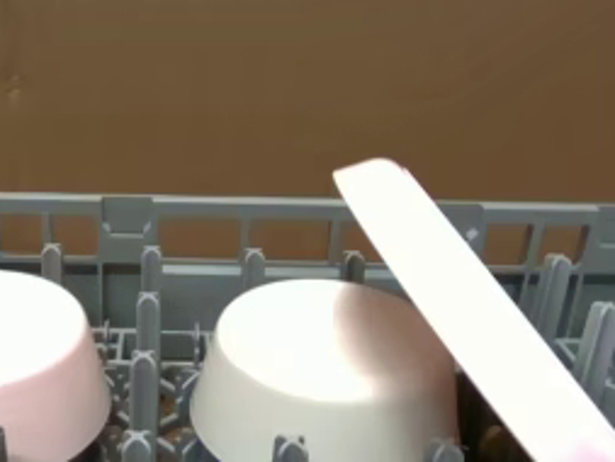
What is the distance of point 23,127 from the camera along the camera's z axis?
0.585m

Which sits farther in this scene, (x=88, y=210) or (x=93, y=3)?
(x=93, y=3)

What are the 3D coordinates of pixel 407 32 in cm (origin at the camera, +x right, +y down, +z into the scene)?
(6.7, -14.2, 60.5)

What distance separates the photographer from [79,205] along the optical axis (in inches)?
17.67

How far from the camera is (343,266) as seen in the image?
1.551ft

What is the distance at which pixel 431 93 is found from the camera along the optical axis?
0.625 m

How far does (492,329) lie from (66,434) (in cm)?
17.2

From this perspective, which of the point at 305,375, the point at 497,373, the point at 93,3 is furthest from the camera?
the point at 93,3

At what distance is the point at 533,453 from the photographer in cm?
24.5

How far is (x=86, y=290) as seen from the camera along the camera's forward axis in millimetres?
465

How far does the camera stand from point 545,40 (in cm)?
62.4

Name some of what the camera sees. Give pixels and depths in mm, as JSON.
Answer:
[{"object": "brown cardboard wall", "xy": [88, 10], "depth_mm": 562}]

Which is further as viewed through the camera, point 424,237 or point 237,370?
point 237,370

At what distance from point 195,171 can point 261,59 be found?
0.097m

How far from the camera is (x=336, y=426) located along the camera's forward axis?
0.308 metres

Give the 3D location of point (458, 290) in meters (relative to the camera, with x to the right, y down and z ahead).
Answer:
(0.044, 0.019, 0.256)

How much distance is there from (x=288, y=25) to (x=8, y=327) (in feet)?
1.141

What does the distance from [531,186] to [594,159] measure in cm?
4.9
